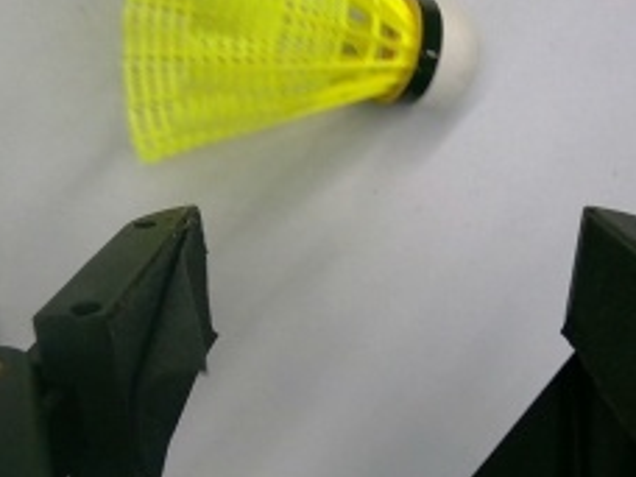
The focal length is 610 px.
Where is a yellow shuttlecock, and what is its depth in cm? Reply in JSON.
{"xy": [274, 37], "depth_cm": 13.9}
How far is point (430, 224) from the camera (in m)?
0.170
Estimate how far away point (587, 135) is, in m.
0.179
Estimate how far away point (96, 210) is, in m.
0.146
